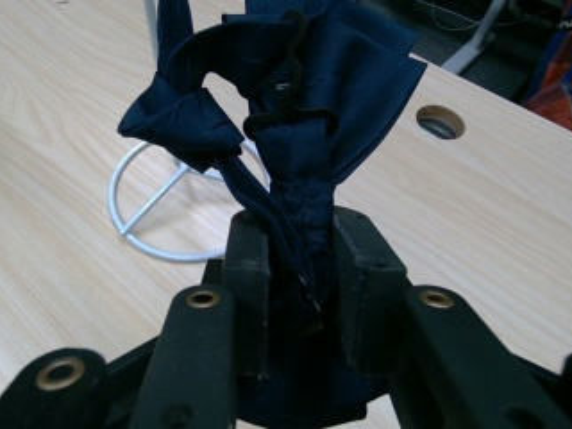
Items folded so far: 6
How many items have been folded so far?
6 items
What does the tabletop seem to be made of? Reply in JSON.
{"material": "light wood or wood-look laminate"}
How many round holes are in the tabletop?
There is one round hole visible in the tabletop.
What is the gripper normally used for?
It is used for grasping and holding objects.
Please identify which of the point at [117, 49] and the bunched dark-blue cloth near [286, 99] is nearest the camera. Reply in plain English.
The bunched dark-blue cloth near [286, 99], by the look of it.
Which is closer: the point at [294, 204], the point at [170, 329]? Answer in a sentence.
The point at [170, 329] is nearer the lens.
